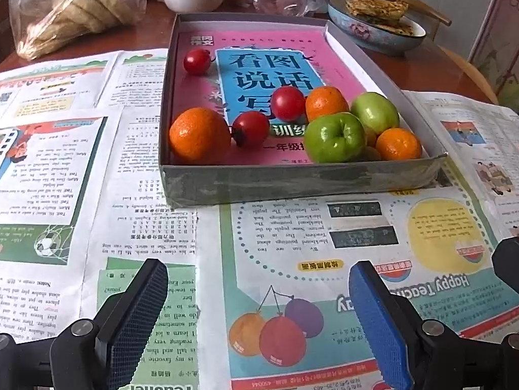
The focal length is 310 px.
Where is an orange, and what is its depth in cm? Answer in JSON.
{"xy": [198, 131], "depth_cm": 19.6}
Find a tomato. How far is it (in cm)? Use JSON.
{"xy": [252, 127], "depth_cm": 23.0}
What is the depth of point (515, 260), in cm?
9.1
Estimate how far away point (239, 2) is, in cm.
52.3
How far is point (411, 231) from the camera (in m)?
0.220
